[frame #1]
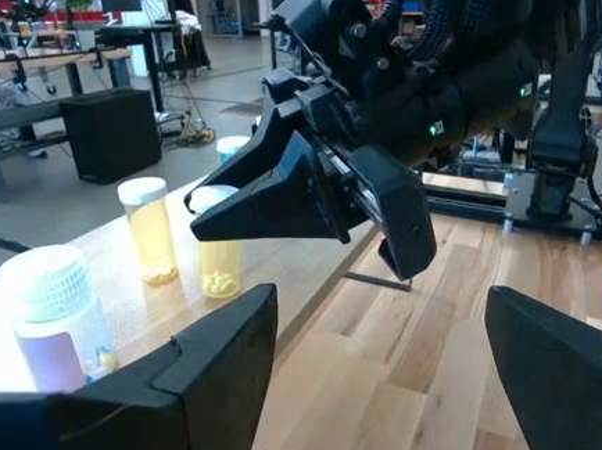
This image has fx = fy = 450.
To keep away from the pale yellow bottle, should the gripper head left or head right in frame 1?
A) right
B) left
A)
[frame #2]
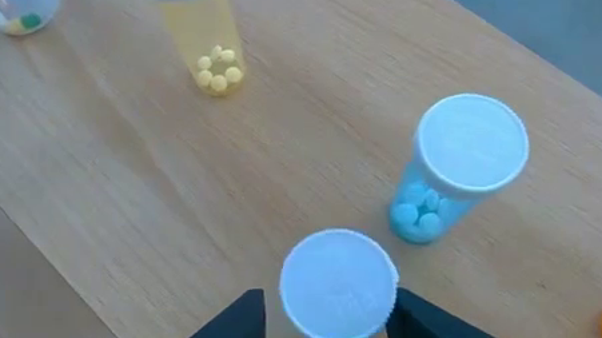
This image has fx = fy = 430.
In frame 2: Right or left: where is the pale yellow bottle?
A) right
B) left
B)
